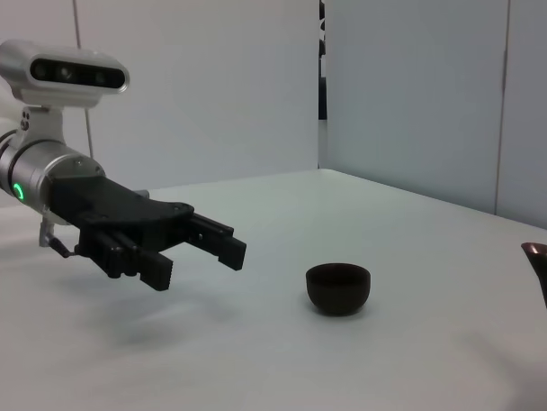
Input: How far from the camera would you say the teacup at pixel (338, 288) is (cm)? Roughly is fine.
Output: roughly 41 cm
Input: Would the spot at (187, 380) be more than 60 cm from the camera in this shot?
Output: no
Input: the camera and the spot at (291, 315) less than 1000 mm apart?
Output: yes
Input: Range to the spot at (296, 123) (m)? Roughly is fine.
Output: roughly 0.96 m
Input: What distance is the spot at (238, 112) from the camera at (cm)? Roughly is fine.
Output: roughly 90 cm
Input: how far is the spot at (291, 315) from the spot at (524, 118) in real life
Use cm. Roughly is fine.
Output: roughly 39 cm
